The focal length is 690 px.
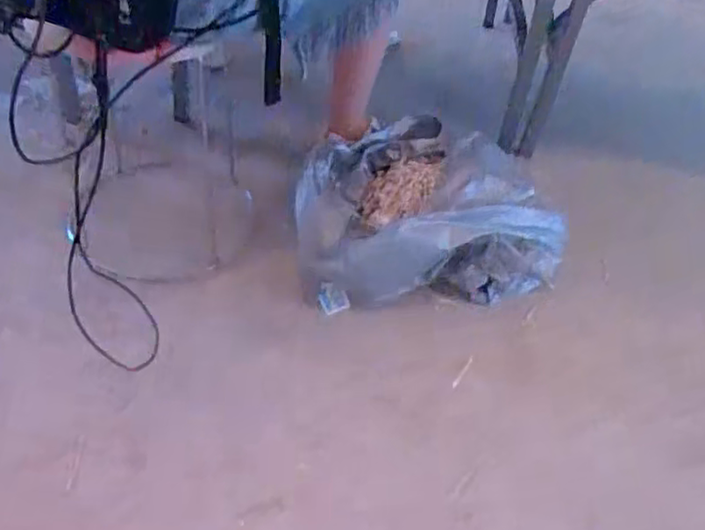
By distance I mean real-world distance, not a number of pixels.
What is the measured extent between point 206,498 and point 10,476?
0.939 feet

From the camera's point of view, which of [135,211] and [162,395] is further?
[135,211]

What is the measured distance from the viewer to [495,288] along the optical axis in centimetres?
122.3

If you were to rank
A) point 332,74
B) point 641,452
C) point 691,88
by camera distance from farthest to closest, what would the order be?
point 691,88 > point 332,74 > point 641,452

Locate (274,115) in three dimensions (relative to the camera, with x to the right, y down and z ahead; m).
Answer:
(-0.171, -0.329, 1.515)

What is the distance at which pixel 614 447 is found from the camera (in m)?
1.100

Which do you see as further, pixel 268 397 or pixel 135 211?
pixel 135 211

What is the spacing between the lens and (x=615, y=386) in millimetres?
1170

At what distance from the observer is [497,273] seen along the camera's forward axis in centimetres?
121.9

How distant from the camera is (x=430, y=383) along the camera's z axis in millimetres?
1160

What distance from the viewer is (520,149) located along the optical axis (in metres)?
1.513

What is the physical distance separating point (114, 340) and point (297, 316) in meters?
0.319

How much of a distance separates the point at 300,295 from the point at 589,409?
53.9cm

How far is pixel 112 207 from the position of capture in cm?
147.8

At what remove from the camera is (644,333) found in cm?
122.9

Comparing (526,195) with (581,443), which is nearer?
(581,443)

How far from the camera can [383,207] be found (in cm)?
135.1

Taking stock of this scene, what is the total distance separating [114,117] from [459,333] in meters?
0.955

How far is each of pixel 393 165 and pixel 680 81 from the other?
72.6cm

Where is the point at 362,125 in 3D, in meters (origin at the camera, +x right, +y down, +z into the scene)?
(0.023, -0.311, 1.538)

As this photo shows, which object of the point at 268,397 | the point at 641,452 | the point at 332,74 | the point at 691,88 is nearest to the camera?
the point at 641,452

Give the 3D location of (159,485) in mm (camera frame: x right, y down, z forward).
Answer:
(-308, 351, 1095)

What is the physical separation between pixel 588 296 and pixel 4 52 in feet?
4.154
